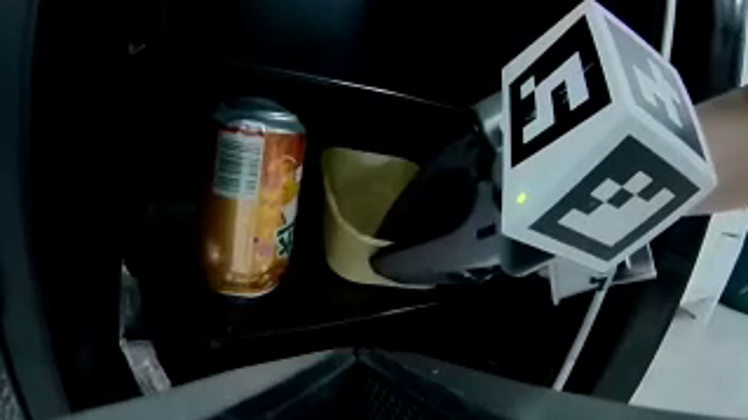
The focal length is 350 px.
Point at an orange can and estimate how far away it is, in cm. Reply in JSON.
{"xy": [261, 141], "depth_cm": 19.2}
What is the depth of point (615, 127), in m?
0.10
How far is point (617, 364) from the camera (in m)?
0.21
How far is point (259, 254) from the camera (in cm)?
21.1
